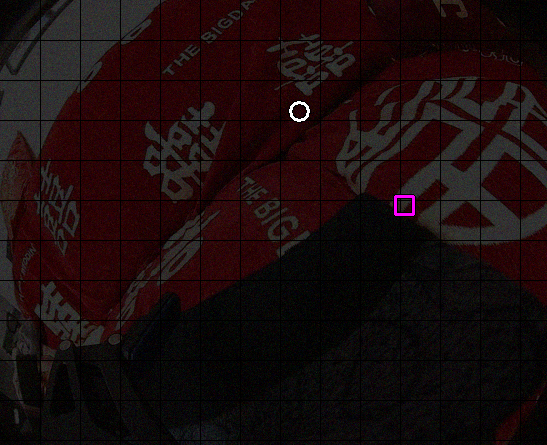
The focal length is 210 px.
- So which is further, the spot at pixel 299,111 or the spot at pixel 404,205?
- the spot at pixel 299,111
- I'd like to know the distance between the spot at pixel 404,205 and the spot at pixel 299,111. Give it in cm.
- 27.6 cm
